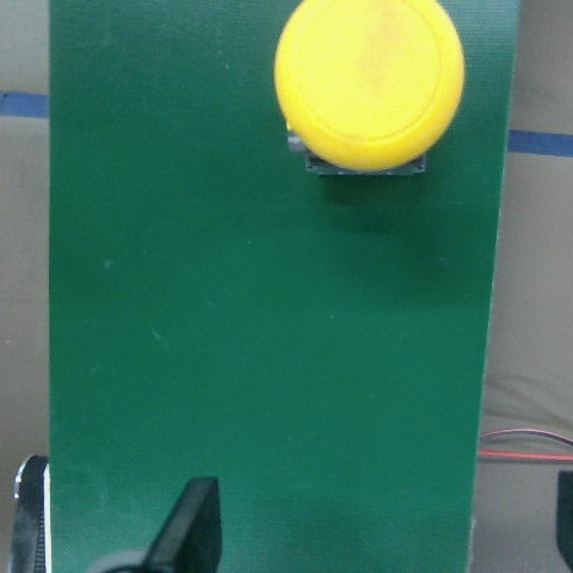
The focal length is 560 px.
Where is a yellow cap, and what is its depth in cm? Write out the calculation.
Pixel: (369, 71)
Opposite edges: (276, 85), (462, 85)
Size in the image = 462 - 276 = 186 px
Actual size ≈ 4.2 cm
Distance = focal length × actual size / size in the image = 560 × 4.2 / 186 = 12.6 cm
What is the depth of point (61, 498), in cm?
19.1
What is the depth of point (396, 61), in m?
0.122
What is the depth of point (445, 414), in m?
0.193
